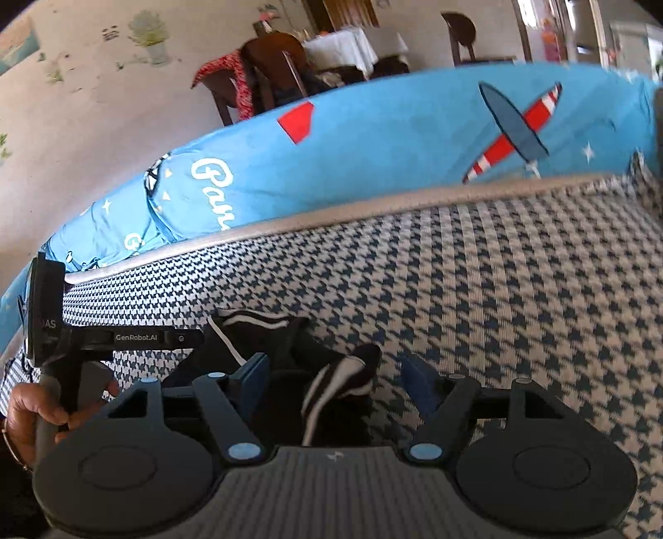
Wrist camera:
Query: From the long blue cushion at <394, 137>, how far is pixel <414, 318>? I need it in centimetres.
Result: 25.3 cm.
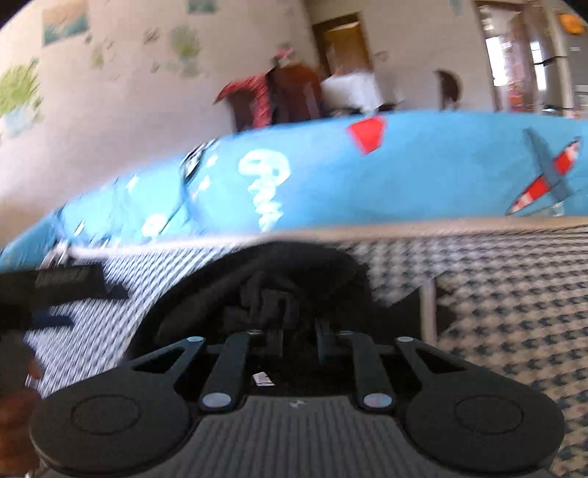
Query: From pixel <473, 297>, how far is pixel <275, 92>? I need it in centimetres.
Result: 149.6 cm.
